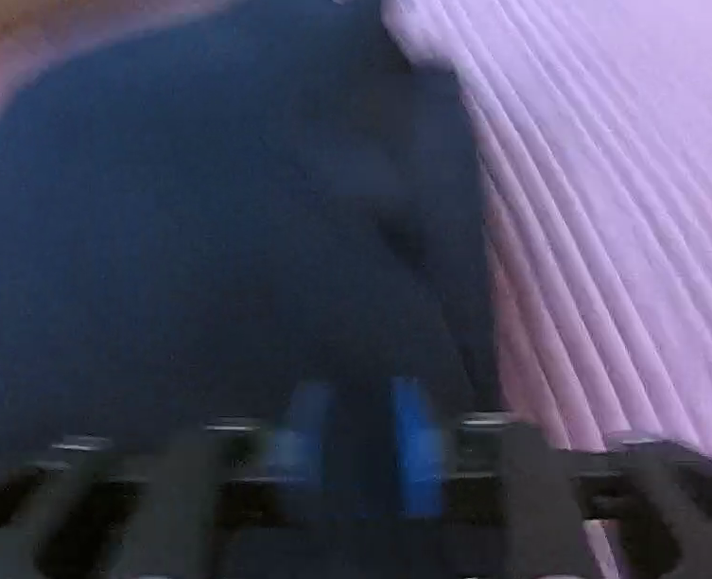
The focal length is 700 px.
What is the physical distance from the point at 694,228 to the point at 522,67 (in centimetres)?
15.9

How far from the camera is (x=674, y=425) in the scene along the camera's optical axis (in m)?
0.236

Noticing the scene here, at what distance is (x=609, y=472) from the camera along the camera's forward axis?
8.6 cm

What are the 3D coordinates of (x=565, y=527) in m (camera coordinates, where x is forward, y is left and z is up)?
(0.071, -0.022, -0.026)

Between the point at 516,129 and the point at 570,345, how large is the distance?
14.2 centimetres

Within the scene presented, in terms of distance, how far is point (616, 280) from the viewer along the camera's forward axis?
285 mm

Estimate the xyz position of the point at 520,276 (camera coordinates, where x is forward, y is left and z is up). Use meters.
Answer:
(0.301, -0.071, 0.005)

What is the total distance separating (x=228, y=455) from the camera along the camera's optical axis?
0.303ft

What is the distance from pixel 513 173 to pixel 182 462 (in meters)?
0.285

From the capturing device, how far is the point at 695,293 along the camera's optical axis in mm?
269

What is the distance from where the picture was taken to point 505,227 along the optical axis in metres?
0.320

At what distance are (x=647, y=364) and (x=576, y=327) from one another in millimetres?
34

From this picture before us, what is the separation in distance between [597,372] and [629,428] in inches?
1.08

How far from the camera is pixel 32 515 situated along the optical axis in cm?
7.2

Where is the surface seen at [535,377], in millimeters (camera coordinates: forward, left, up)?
(268, -70, -35)

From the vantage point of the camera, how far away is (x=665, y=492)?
3.02 inches

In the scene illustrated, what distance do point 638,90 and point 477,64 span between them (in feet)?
0.333

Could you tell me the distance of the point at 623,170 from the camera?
32.4cm
